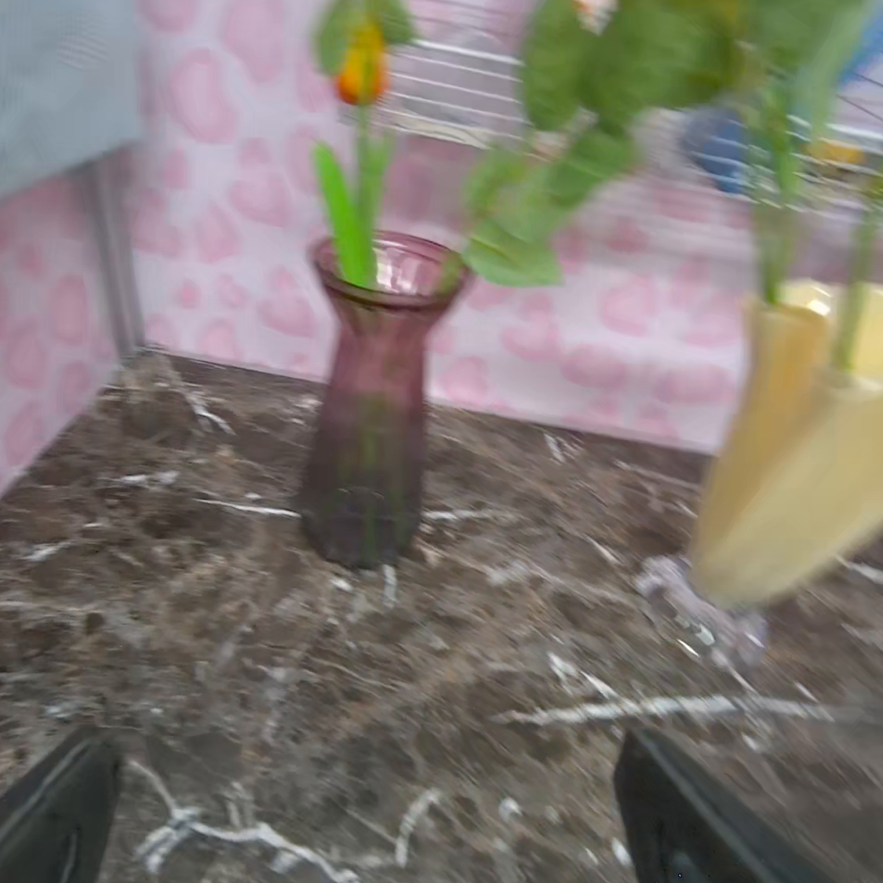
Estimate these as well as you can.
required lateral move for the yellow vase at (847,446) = Right
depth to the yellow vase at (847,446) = 10.5 inches
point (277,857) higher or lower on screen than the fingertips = Lower
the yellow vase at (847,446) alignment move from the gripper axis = Right: 9.6 inches and down: 1.1 inches
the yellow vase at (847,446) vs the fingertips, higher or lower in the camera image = Higher
